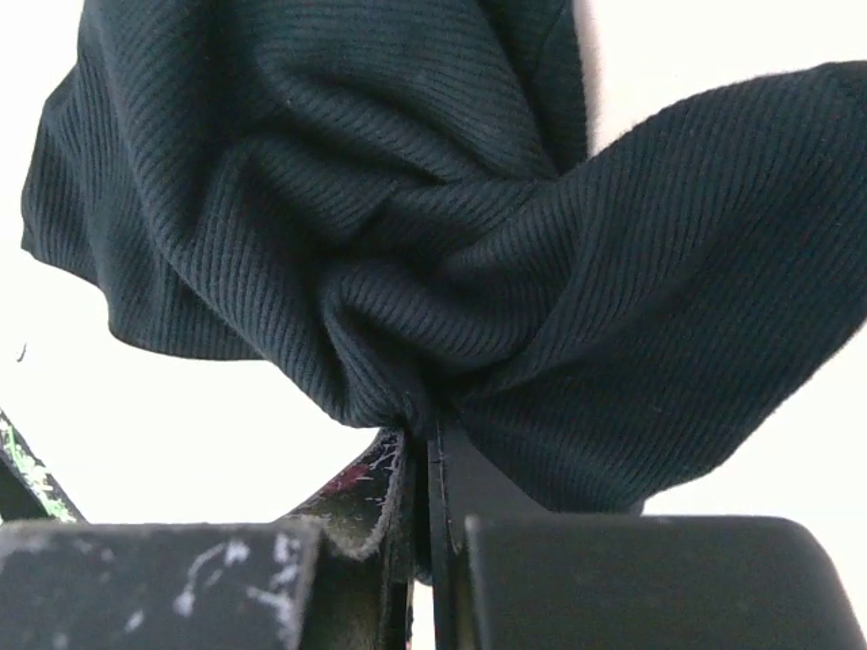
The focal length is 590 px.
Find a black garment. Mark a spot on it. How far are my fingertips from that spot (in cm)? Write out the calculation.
Where the fingertips would meet: pixel (429, 410), depth ≈ 14.9 cm
Black garment: pixel (327, 202), depth ≈ 13.0 cm
Forward = object depth - fingertip depth = 13.0 - 14.9 = -1.9 cm
Right of the fingertips ≈ -2.2 cm
Down from the fingertips ≈ -4.9 cm
Total distance = √(forward² + right² + down²) = √((-1.9)² + (-2.2)² + (-4.9)²) = 5.7 cm
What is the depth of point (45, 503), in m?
0.23
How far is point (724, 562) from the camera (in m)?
0.03
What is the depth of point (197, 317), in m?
0.15
